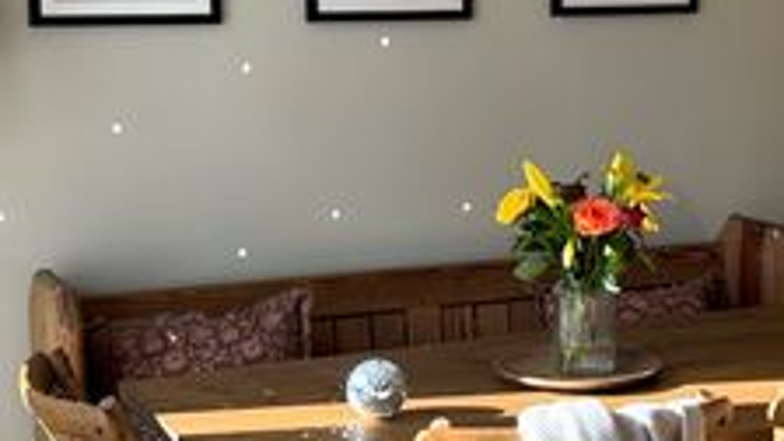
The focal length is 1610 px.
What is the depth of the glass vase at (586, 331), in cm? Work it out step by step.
Endpoints: (582, 285), (582, 378)
Real size ≈ 17.2 cm
Apparent size = 378 - 285 = 93 px
Distance = focal length · real size / apparent size = 1610 · 17.2 / 93 = 297.8 cm
